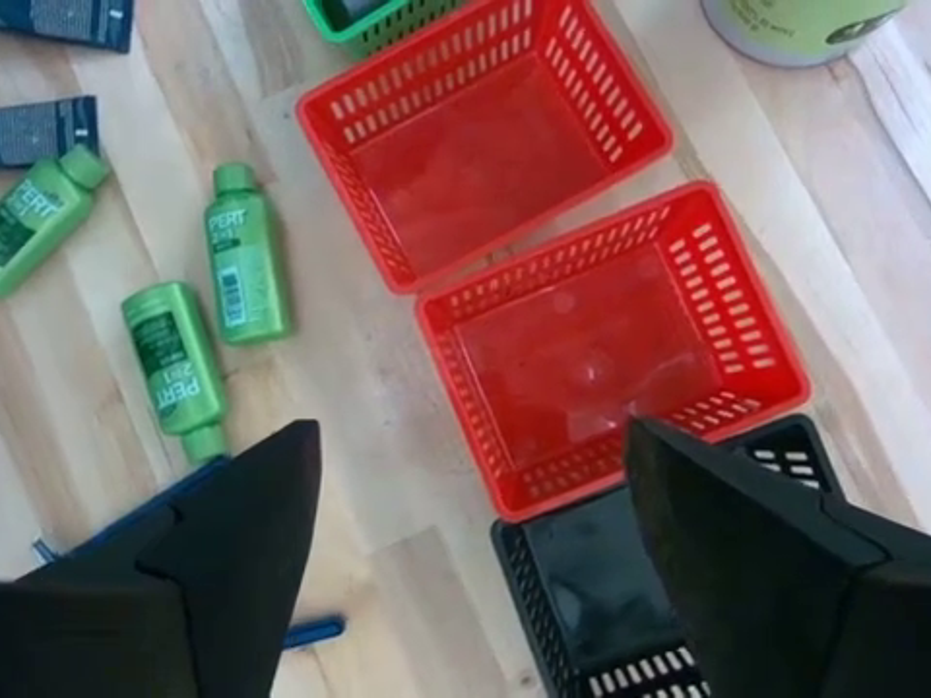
1. Where, right or left, would the black basket near column 606, row 636 be in a left-right mirrored copy of the picture?
left
2. If the robot turns its camera a little to the right, does the black basket near column 606, row 636 move toward the middle of the view?
yes
3. Quick one, camera's view: which side of the label near column 169, row 371 is closer to the gripper, right or left?
right
